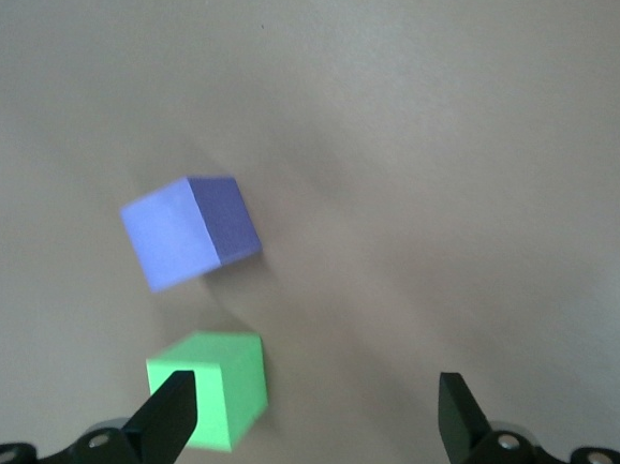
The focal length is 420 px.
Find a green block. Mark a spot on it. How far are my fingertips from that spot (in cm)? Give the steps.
Where the fingertips would meet: at (317, 396), depth ≈ 16.4 cm
Green block: at (226, 360), depth ≈ 28.8 cm
Ahead = object depth − fingertip depth = 28.8 − 16.4 = 12.4 cm
Right of the fingertips ≈ -7.1 cm
Down from the fingertips ≈ 2.2 cm
Total distance = √(ahead² + right² + down²) = √(12.4² + (-7.1)² + 2.2²) = 14.5 cm
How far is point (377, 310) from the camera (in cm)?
30.5
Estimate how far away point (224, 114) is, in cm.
31.3
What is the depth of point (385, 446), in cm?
31.9
